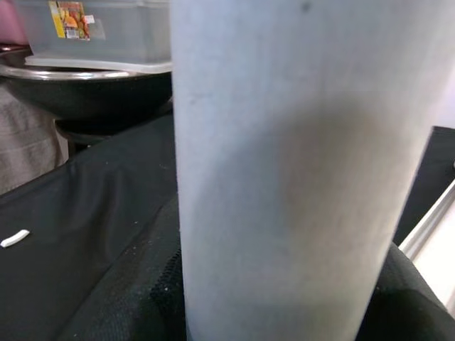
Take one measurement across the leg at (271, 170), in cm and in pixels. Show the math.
Real span ≈ 4.8 cm
Opposite edges: (177, 170), (416, 170)
Span in the image = 416 − 177 = 239 px
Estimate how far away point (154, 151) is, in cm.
36.0
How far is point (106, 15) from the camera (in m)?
0.444
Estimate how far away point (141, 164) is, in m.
0.331
